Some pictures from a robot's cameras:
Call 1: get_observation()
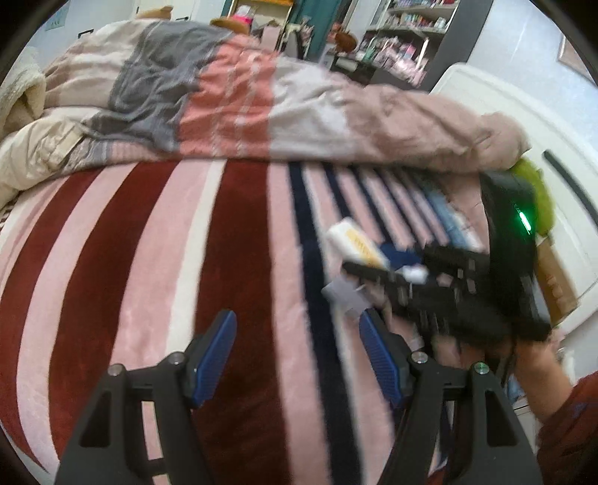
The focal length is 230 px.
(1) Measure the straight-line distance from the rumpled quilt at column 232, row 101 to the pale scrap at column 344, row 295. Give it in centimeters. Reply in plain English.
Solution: approx 34.5 cm
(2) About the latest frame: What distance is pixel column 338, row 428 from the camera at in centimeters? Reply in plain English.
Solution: The depth is 15.2 cm.
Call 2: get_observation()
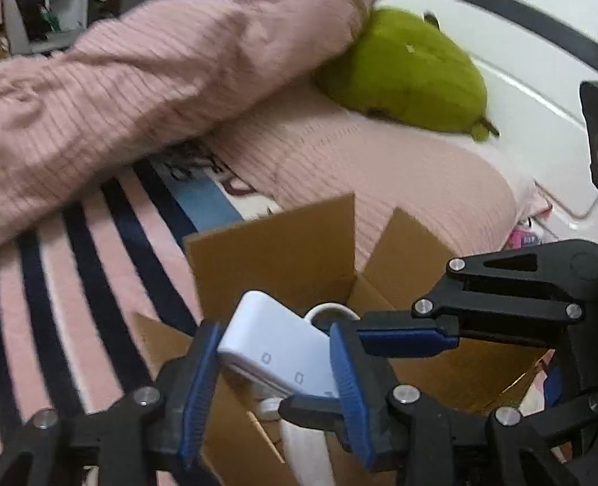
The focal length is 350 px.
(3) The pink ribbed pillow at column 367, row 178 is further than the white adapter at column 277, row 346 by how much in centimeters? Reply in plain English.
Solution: Looks like 34.8 cm.
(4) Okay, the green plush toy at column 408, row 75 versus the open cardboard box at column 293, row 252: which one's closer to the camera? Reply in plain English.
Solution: It looks like the open cardboard box is nearer.
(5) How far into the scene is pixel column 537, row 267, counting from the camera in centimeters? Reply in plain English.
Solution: Somewhere near 11.6 cm.
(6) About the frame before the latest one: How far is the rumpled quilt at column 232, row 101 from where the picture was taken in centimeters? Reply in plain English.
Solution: Close to 31.0 cm.
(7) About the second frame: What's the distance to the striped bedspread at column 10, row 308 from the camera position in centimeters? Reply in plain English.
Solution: It's roughly 28.0 cm from the lens.
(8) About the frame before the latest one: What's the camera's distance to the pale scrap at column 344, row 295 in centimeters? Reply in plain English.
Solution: I'd say 23.7 cm.
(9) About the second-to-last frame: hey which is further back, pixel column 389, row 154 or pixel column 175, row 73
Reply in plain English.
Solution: Pixel column 389, row 154, it's more distant.
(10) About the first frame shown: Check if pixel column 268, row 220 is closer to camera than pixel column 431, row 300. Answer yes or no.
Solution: no
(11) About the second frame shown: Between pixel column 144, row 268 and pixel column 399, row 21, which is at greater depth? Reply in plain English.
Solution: It would be pixel column 399, row 21.
